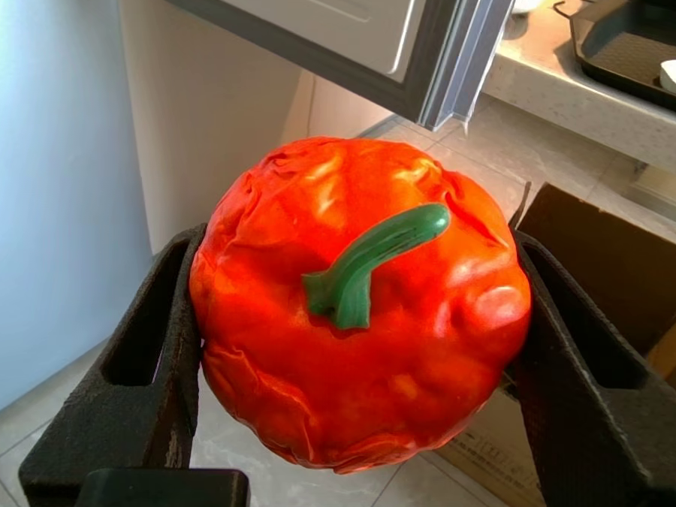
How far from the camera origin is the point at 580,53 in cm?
52.1

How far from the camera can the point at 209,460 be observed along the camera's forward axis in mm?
977

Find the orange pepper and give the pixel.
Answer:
[357,306]

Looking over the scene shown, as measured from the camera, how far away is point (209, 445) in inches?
39.40

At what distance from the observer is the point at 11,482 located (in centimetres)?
90.5

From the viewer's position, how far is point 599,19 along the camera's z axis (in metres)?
0.583
